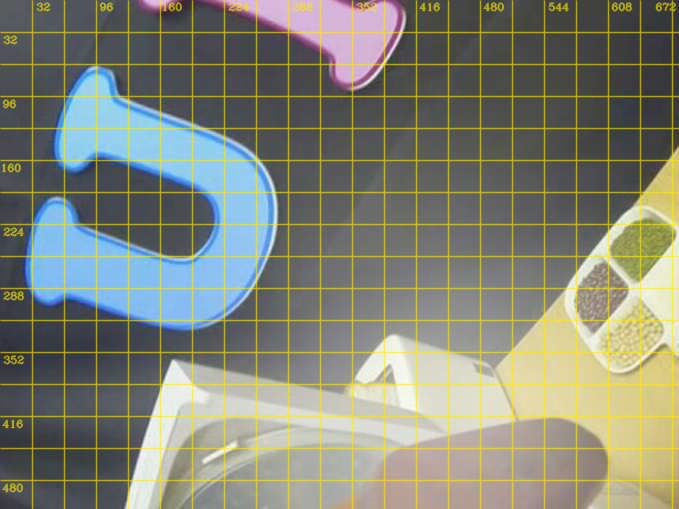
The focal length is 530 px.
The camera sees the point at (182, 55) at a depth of 0.485 metres.
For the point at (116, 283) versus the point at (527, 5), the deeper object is the point at (116, 283).
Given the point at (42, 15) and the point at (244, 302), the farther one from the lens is the point at (244, 302).
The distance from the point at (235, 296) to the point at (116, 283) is 0.150 metres.
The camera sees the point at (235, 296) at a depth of 0.610 metres.
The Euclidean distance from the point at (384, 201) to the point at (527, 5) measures 0.305 metres.
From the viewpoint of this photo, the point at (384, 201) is 0.581 metres away.
